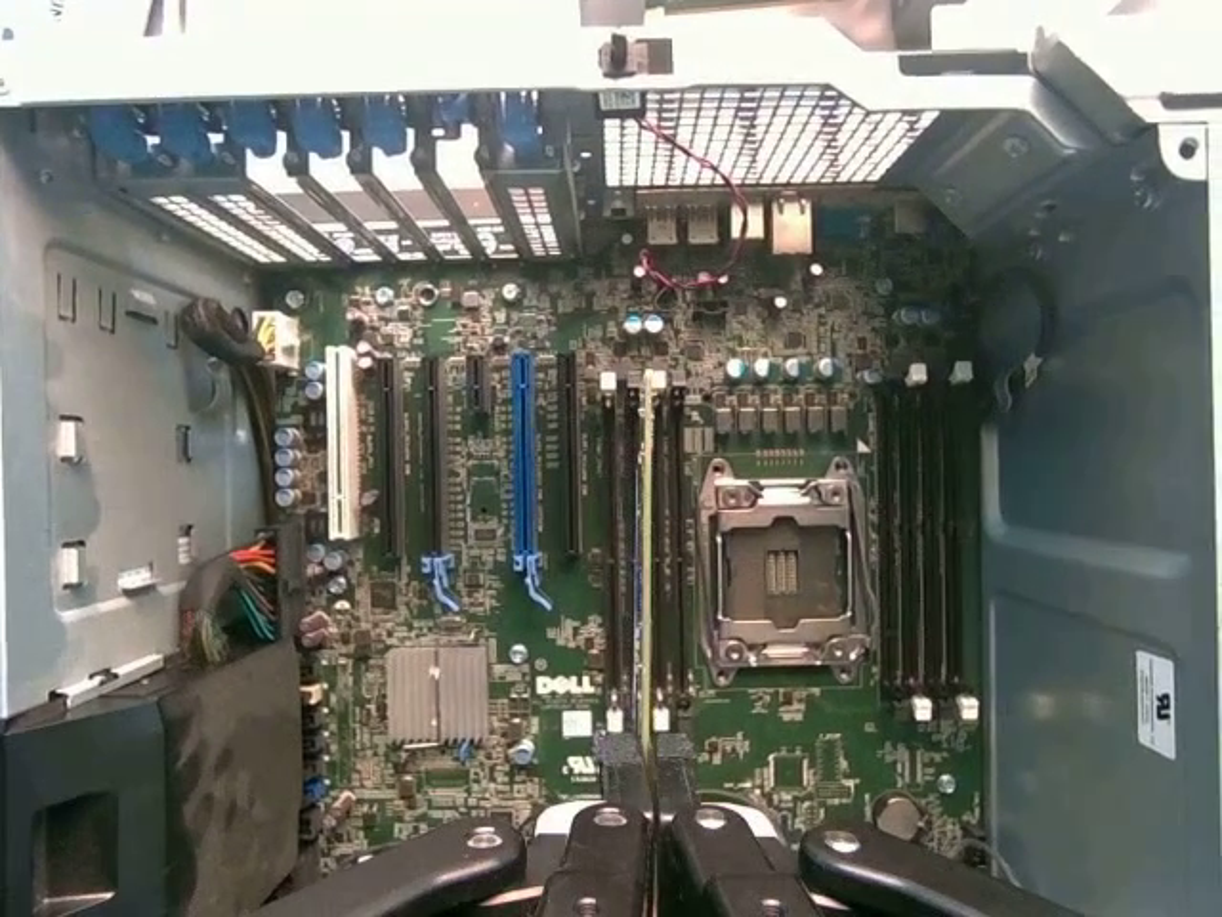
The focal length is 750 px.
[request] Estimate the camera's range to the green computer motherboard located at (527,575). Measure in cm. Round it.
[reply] 33
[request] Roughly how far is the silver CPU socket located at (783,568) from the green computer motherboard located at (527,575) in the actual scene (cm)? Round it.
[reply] 12
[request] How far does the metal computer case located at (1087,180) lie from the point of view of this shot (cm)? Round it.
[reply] 23
